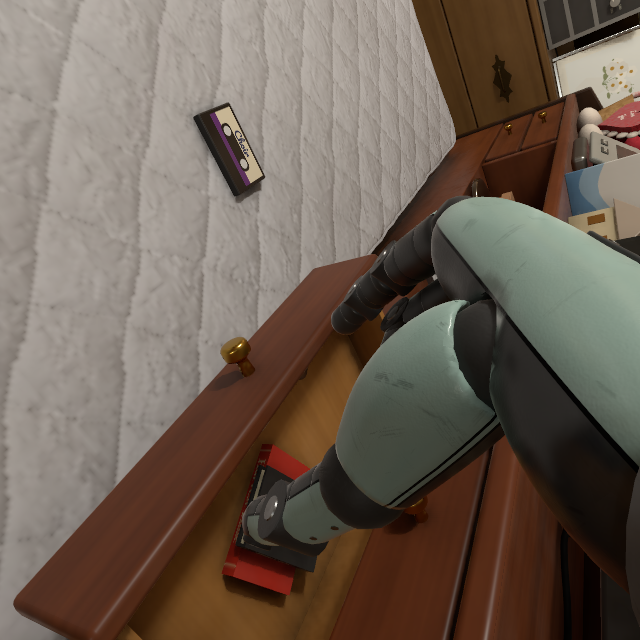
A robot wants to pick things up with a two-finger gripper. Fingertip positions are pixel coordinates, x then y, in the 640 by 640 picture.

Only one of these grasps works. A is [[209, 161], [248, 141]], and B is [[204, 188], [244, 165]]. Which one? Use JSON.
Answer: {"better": "A", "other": "finger_hits_object"}

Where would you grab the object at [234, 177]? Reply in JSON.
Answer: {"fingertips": [[243, 126], [257, 194]]}

